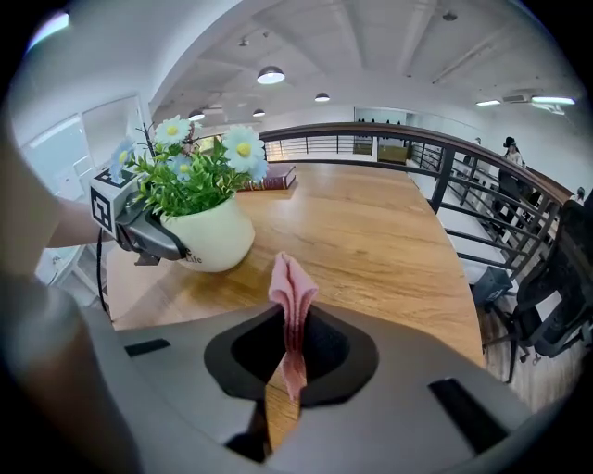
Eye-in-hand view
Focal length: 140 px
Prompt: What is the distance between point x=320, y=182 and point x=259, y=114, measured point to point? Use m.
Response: Estimated: 6.321 m.

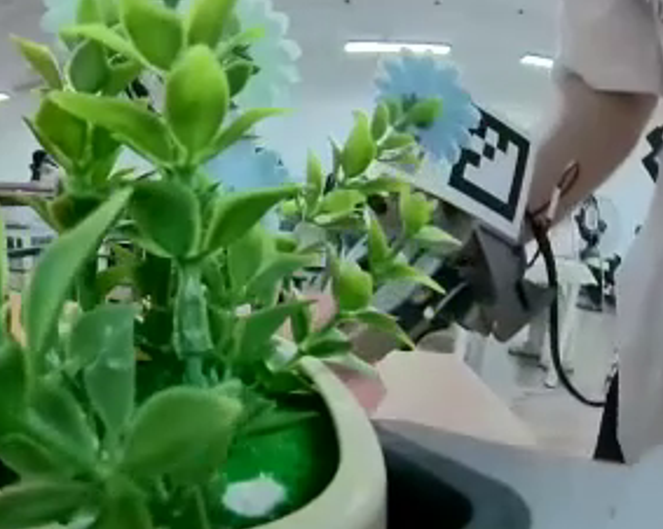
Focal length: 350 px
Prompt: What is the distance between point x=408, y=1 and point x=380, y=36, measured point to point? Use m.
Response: Estimated: 0.714 m.

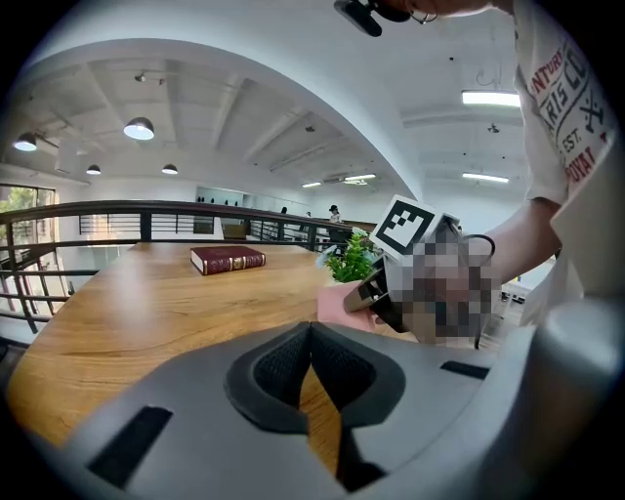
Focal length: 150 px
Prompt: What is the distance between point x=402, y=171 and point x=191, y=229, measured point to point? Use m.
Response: Estimated: 6.414 m.

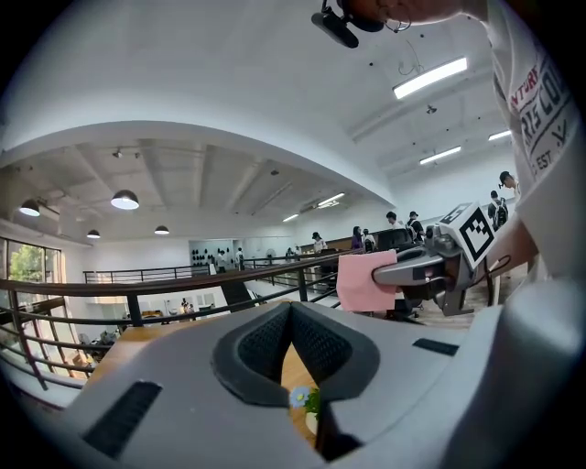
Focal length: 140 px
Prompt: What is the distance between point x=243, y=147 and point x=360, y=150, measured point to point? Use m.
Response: Estimated: 2.967 m.

